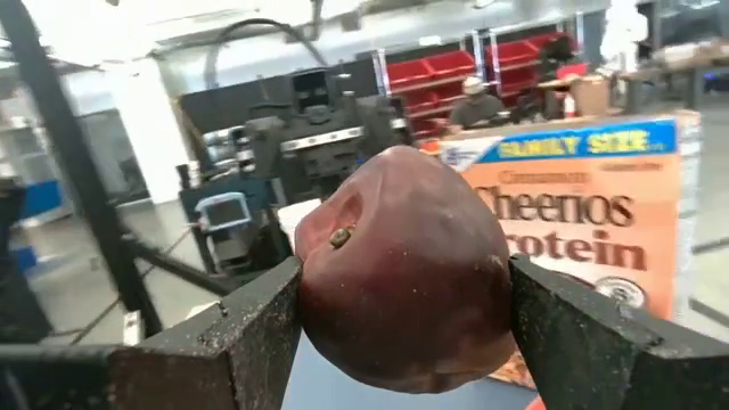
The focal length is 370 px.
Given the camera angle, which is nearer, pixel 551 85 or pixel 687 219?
pixel 687 219

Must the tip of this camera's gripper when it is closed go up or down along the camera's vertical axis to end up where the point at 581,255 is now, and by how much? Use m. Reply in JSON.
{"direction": "down", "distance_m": 0.029}

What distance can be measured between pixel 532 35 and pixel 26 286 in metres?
5.501

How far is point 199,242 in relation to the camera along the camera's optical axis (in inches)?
102.39

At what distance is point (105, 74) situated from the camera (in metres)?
4.384

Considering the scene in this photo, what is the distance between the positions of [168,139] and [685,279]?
5.262 metres

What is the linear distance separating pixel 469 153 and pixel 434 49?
4.378 meters

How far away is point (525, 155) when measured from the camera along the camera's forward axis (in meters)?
0.335

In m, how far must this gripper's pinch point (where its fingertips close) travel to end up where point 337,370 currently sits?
0.469

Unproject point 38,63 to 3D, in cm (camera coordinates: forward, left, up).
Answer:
(50.0, 45.2, 19.8)

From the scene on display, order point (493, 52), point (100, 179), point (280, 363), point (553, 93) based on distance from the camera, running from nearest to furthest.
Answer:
point (280, 363), point (100, 179), point (553, 93), point (493, 52)

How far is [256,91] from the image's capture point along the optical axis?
13.330ft

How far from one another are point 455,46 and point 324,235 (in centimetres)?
475.5

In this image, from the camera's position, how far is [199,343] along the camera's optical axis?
2.28 inches

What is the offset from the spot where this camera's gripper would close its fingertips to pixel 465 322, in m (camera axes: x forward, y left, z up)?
(-0.018, -0.014, -0.010)

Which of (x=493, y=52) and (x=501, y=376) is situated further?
(x=493, y=52)

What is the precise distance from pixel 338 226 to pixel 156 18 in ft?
17.025

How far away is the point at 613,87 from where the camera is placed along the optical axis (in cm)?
311.9

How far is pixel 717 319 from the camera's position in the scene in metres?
1.559

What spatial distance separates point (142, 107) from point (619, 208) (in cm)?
534.5

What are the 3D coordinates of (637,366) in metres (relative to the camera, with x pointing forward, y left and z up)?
(0.057, -0.043, -0.025)

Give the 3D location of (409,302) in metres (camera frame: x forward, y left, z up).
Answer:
(0.087, -0.010, -0.023)

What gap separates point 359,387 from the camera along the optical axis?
484 mm

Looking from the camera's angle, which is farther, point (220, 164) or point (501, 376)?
point (220, 164)

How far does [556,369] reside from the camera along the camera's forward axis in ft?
0.256

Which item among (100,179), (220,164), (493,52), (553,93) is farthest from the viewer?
(493,52)

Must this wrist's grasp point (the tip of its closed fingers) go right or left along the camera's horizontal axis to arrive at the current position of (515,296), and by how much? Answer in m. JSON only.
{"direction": "right", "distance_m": 0.028}
